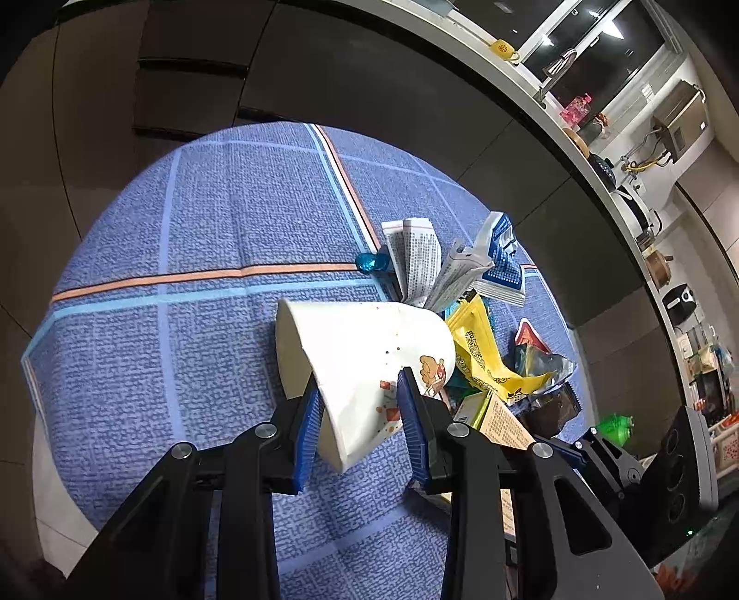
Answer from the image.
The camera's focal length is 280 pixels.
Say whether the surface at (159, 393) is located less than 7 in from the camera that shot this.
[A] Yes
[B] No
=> [A] Yes
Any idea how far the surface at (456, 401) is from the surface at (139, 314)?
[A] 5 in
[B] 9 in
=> [B] 9 in
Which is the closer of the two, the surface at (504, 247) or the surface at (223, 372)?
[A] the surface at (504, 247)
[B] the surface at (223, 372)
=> [B] the surface at (223, 372)
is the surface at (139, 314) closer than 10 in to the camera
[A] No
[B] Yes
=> [B] Yes
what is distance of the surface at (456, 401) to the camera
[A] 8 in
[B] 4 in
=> [A] 8 in
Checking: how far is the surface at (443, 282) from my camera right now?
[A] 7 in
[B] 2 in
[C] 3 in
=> [A] 7 in
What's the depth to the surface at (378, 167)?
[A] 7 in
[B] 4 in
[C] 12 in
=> [C] 12 in
